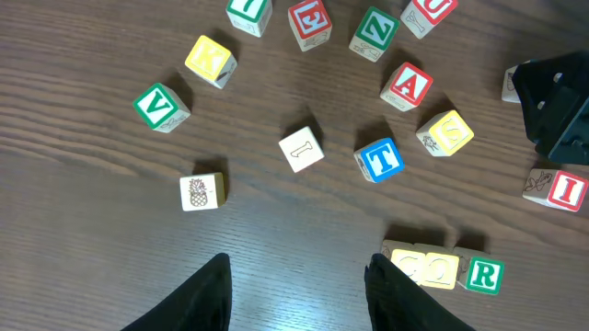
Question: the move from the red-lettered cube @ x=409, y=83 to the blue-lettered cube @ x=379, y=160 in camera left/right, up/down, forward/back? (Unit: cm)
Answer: Left 2.6 cm, down 6.6 cm, forward 0.1 cm

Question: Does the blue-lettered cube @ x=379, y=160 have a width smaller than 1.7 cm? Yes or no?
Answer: No

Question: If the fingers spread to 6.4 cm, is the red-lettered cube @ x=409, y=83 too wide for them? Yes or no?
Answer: No

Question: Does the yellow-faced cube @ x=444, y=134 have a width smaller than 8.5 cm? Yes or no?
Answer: Yes

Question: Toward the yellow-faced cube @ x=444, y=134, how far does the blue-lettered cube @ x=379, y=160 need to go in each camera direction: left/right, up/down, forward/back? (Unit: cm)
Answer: Right 5.7 cm, up 2.2 cm, back 0.0 cm

